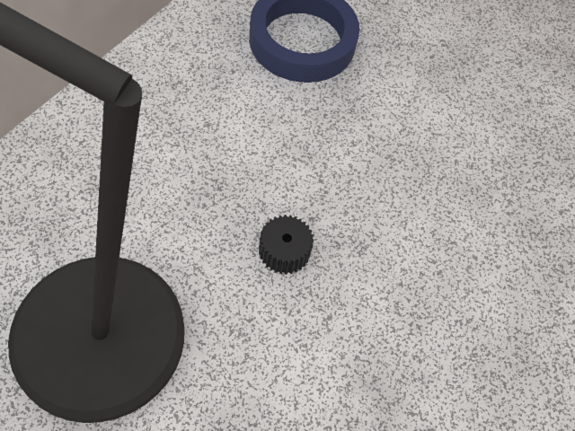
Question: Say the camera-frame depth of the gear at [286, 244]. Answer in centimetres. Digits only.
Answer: 51.9

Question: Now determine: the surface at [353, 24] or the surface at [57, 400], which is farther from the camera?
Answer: surface at [353, 24]

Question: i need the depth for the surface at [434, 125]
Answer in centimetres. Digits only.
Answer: 62.0

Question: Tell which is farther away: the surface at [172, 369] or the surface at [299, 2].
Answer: surface at [299, 2]

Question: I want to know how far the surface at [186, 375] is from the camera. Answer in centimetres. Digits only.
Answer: 48.4

